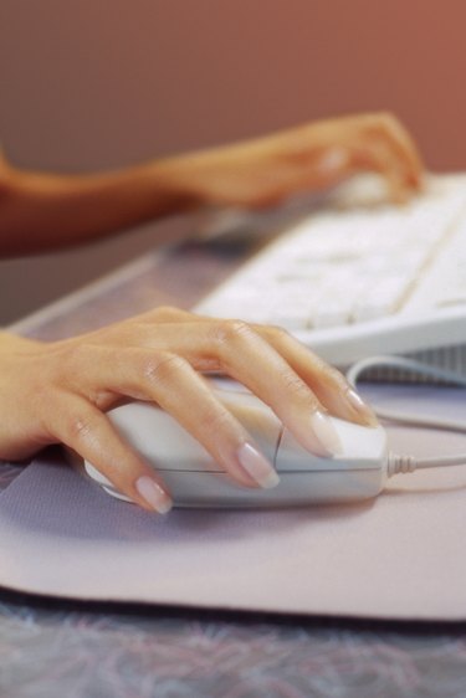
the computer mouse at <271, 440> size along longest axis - 11.0 cm
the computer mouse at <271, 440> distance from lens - 56.7 cm
